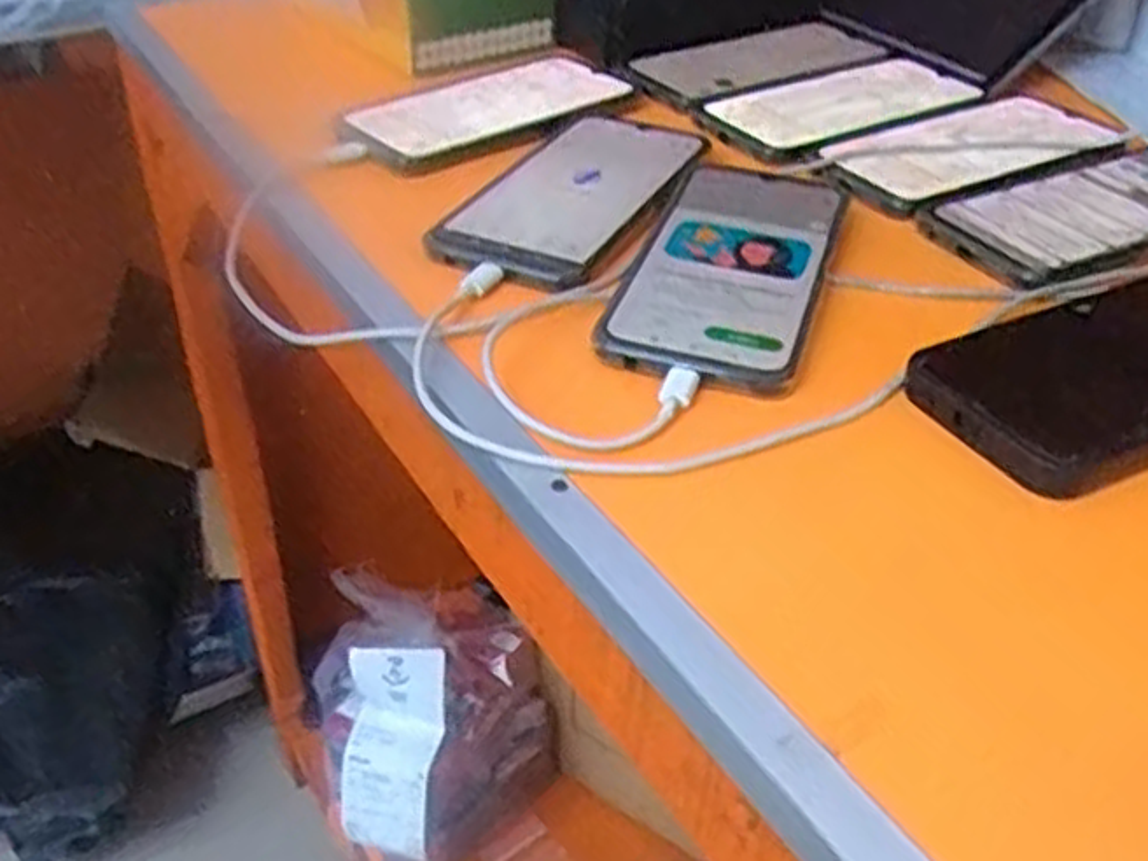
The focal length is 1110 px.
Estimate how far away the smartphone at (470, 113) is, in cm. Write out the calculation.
Opposite edges: (368, 153), (625, 81)
True size across the view ≈ 15.0 cm
Apparent size = sqrt((625 - 368)^2 + (153 - 81)^2) = 267 px
Distance = focal length * true size / apparent size = 1110 * 15.0 / 267 = 62.4 cm
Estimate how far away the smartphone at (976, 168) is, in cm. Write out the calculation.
Opposite edges: (851, 190), (1093, 121)
True size across the view ≈ 13.1 cm
Apparent size = sqrt((1093 - 851)^2 + (190 - 121)^2) = 252 px
Distance = focal length * true size / apparent size = 1110 * 13.1 / 252 = 57.7 cm
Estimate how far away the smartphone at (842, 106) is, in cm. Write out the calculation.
Opposite edges: (728, 136), (963, 81)
True size across the view ≈ 13.9 cm
Apparent size = sqrt((963 - 728)^2 + (136 - 81)^2) = 241 px
Distance = focal length * true size / apparent size = 1110 * 13.9 / 241 = 64.0 cm
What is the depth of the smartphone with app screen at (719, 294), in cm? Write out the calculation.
Opposite edges: (764, 174), (703, 380)
True size across the view ≈ 9.3 cm
Apparent size = sqrt((764 - 703)^2 + (380 - 174)^2) = 215 px
Distance = focal length * true size / apparent size = 1110 * 9.3 / 215 = 48.0 cm
